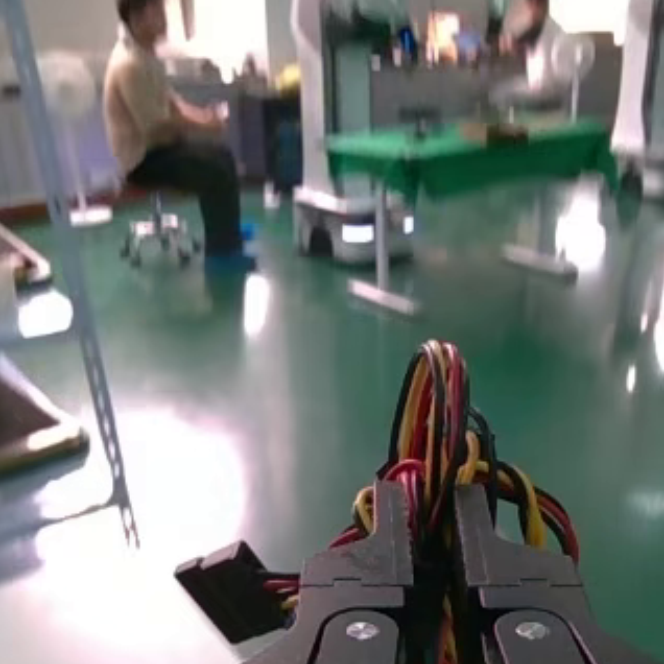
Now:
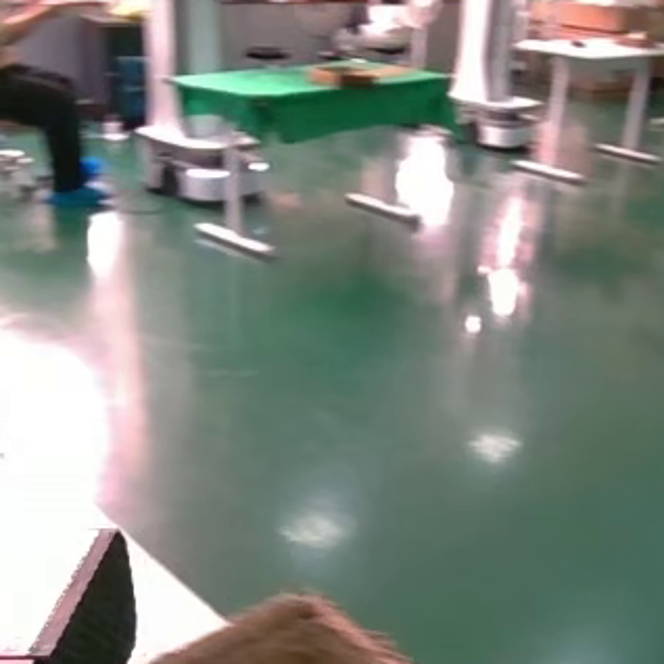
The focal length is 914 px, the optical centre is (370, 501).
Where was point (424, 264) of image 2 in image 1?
[580, 318]
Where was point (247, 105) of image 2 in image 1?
[396, 167]
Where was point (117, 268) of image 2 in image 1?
[268, 331]
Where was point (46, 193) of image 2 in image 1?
[201, 258]
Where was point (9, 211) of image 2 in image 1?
[168, 277]
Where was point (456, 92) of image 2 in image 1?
[614, 142]
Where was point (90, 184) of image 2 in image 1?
[246, 249]
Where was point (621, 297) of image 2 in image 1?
out of view
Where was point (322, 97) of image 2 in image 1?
[472, 155]
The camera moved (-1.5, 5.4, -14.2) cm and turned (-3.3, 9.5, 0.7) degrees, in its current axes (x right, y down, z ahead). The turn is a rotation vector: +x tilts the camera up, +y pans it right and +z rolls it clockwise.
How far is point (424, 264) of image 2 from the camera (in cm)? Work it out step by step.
Match in image 1: (580, 318)
Lens distortion: small
Without the rotation = (580, 318) rotated by (3.3, -9.5, -0.7) degrees = (424, 266)
Shift in y = 266 − 264 = 2 px, too small to triangulate
Depth by eye ≈ 408.1 cm
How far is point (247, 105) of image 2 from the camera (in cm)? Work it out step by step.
Match in image 1: (396, 167)
Lens distortion: small
Without the rotation = (396, 167) rotated by (3.3, -9.5, -0.7) degrees = (238, 103)
Shift in x = 238 − 247 = -9 px, too small to triangulate
Depth by eye ≈ 363.3 cm
